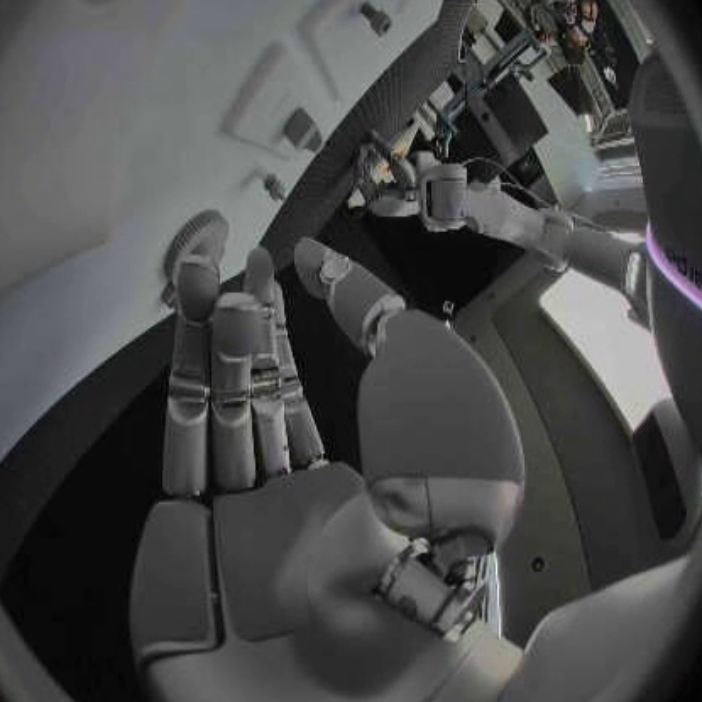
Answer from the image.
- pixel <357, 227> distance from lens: 206 centimetres
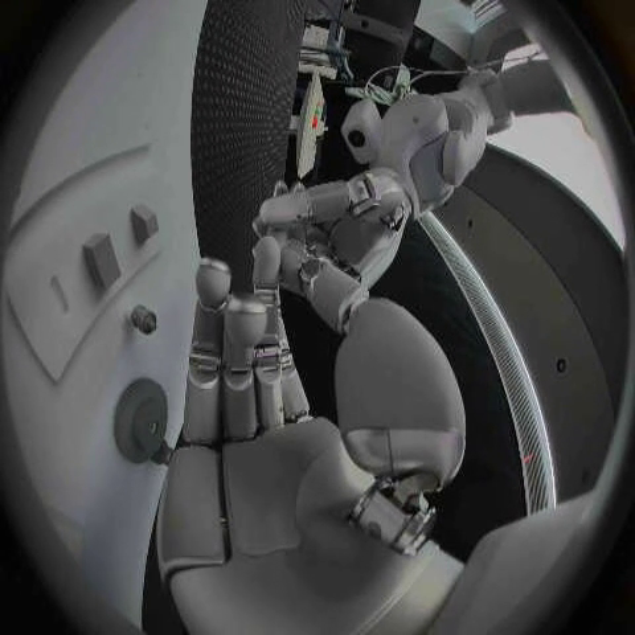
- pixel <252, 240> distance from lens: 34 centimetres
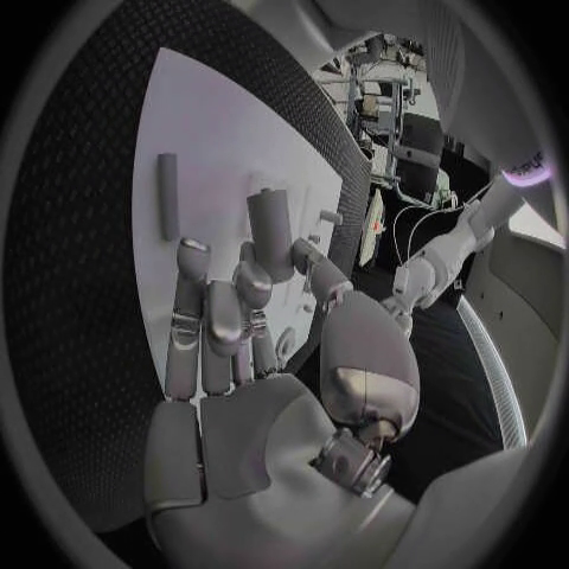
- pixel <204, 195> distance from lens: 12 centimetres
